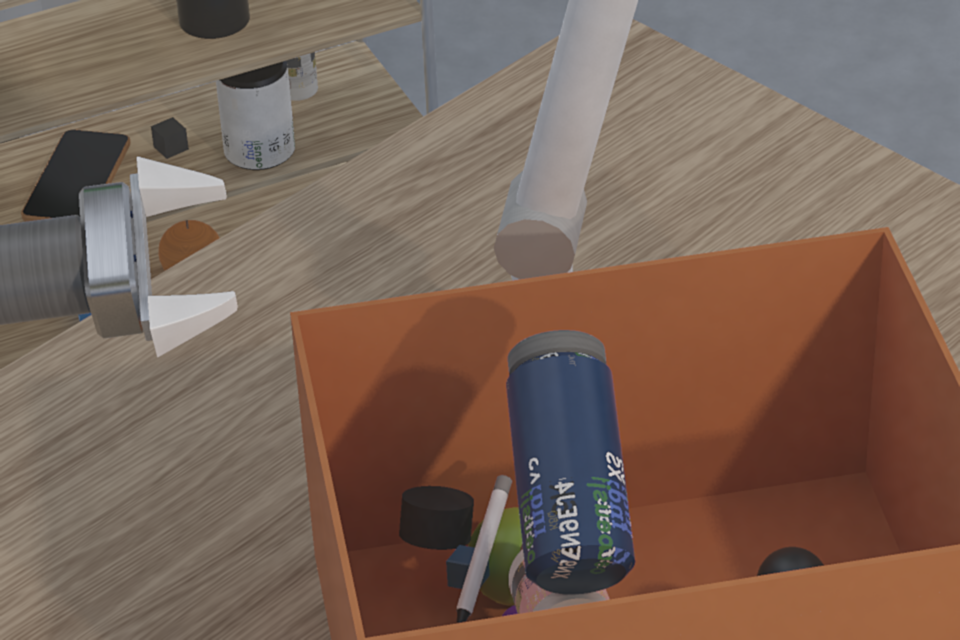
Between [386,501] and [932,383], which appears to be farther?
[386,501]

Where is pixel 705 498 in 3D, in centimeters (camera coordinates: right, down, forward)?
(15.9, 12.6, 193.1)

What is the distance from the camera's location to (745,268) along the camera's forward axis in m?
1.81

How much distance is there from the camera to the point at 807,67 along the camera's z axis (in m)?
3.71

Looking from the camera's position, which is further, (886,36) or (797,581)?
(886,36)

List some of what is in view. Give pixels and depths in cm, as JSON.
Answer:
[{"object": "jar", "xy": [568, 464], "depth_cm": 162.8}]

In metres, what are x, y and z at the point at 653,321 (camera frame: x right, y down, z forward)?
(0.115, 0.001, 1.820)

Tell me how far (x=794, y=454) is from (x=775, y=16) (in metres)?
1.97

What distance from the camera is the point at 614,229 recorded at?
2.18 m

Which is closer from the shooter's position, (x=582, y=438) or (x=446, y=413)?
(x=582, y=438)

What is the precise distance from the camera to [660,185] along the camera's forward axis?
7.279 ft

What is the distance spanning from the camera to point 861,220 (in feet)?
7.13

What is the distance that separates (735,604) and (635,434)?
324mm

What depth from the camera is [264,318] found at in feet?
6.91

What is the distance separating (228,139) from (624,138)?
663 millimetres

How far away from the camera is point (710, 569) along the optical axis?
187.7 centimetres

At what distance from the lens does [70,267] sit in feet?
5.52

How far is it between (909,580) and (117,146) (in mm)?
1454
